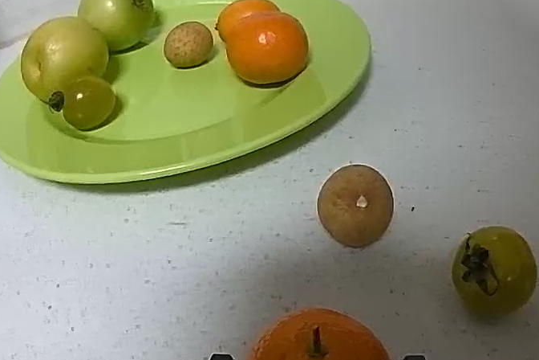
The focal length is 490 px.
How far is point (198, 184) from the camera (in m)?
0.207
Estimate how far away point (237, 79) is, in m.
0.253
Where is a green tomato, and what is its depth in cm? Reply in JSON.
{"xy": [493, 264], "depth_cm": 14.7}
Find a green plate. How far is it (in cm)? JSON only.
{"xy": [191, 119], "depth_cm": 23.0}
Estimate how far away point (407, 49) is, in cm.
28.6
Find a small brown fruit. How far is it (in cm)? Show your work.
Pixel: (355, 199)
Edge pixels: (328, 177), (383, 232)
Size in pixels = √((383 − 328)² + (232 − 177)²) = 78 px
Physical size ≈ 2.7 cm
Depth = focal length × physical size ÷ size in pixels = 490 × 2.7 ÷ 78 = 17.0 cm
